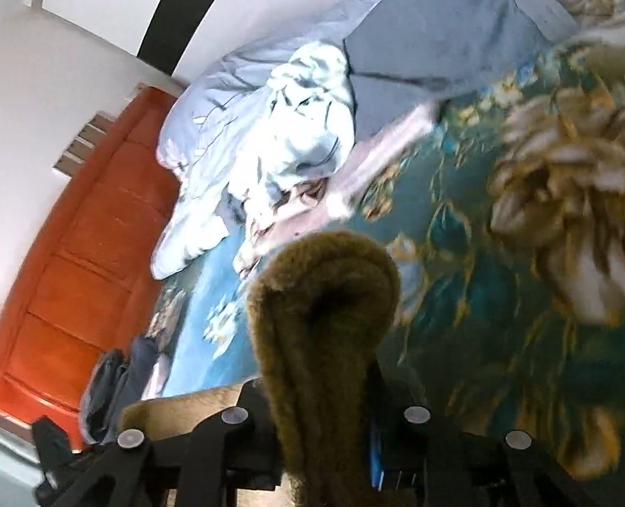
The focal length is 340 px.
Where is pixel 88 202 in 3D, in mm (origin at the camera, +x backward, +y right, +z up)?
(-1056, -836, 196)

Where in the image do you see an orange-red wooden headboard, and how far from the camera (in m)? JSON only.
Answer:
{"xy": [79, 260], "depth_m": 0.999}

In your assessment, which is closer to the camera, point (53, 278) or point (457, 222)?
point (457, 222)

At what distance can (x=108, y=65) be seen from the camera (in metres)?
1.237

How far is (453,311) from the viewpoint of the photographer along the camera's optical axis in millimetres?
150

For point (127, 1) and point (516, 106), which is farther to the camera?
point (127, 1)

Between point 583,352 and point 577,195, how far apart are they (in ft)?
0.229

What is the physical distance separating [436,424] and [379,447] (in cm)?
1.7

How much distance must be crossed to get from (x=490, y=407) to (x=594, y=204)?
98mm

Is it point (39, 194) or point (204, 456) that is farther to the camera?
point (39, 194)

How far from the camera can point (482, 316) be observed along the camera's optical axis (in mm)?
136

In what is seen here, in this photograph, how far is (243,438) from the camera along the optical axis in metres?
0.081

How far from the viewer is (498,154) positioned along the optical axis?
161 millimetres

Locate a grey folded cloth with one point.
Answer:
[432,40]

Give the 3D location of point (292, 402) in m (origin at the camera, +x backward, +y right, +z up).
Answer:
(-0.084, -0.005, -0.040)

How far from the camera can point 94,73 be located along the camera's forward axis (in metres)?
1.202

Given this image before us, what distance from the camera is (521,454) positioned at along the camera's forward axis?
6.4 centimetres

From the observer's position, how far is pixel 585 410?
8.0cm

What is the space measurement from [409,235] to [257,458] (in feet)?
0.503
